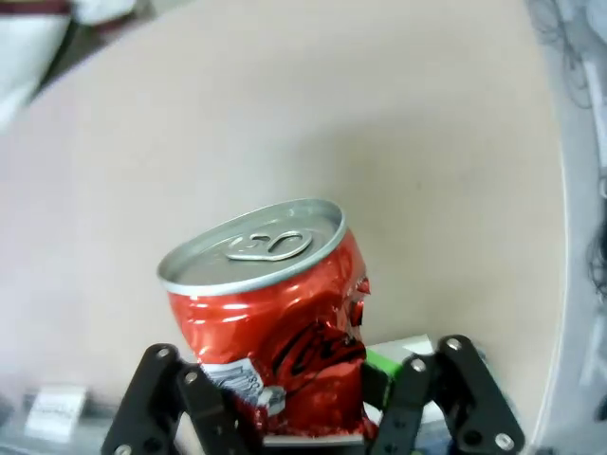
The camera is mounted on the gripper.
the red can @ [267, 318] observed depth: 9.5 cm.
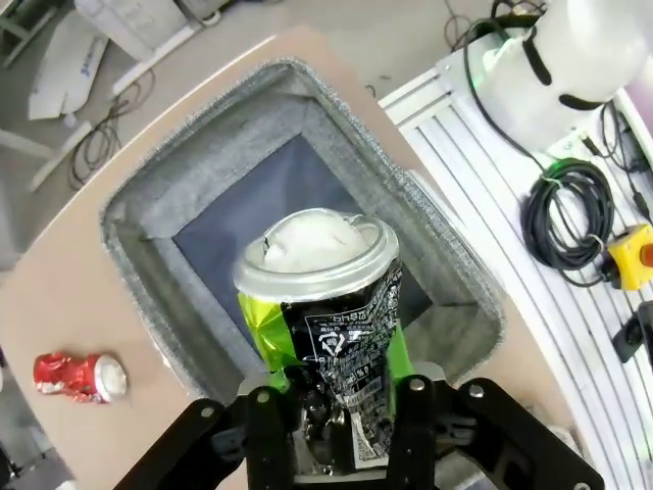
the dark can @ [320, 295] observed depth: 10.7 cm.
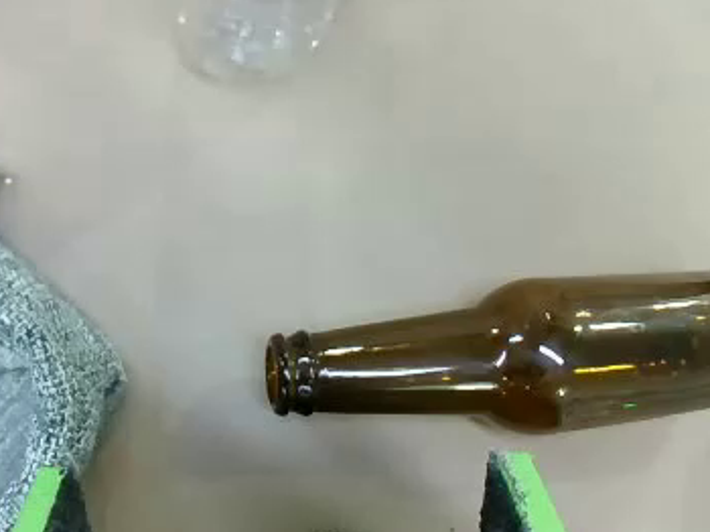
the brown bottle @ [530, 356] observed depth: 23.5 cm.
